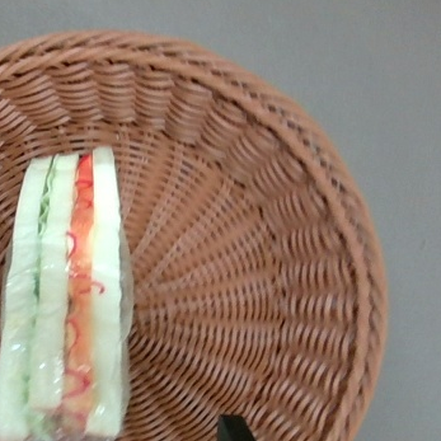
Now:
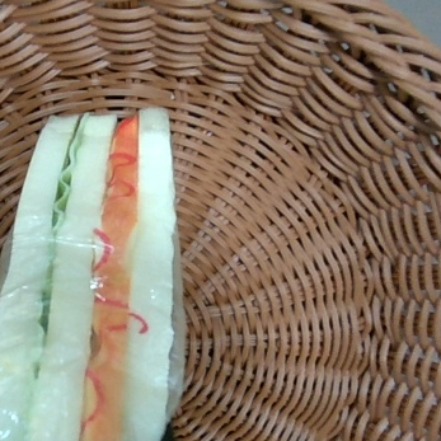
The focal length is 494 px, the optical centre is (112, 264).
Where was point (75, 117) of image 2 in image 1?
[49, 158]
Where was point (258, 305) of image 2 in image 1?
[195, 279]
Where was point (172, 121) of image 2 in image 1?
[118, 154]
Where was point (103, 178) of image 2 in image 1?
[71, 198]
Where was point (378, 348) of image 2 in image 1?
[288, 304]
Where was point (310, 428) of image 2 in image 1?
[248, 370]
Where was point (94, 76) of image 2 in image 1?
[61, 128]
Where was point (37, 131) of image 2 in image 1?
[23, 170]
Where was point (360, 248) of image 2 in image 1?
[265, 231]
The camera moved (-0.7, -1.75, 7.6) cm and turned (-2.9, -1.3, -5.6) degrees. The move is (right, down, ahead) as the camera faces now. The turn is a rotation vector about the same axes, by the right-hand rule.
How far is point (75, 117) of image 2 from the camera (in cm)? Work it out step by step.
Same point in image 1: (49, 158)
Lens distortion: small
Without the rotation = (49, 158) rotated by (2.9, 1.3, 5.6) degrees = (72, 127)
Disparity in y = 127 - 117 = 10 px
Pixels from centre = 127 - 264 = -137 px
Depth = (focal length * move down - pixels from centre * move ahead) / disparity = (494 * (-1.75) - (-137) * 7.6) / 10 = (-864.5 - (-1041.2)) / 10 = 176.7 / 10 = 17.7 cm
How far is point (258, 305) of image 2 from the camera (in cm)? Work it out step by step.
Same point in image 1: (195, 279)
Lens distortion: small
Without the rotation = (195, 279) rotated by (2.9, 1.3, 5.6) degrees = (206, 263)
Disparity in x = 206 - 258 = -52 px
Pixels from centre = 206 - 112 = 94 px
Depth = (focal length * move right - pixels from centre * move ahead) / disparity = (494 * (-0.7) - 94 * 7.6) / (-52) = (-345.8 - 714.4) / (-52) = -1060.2 / (-52) = 20.4 cm
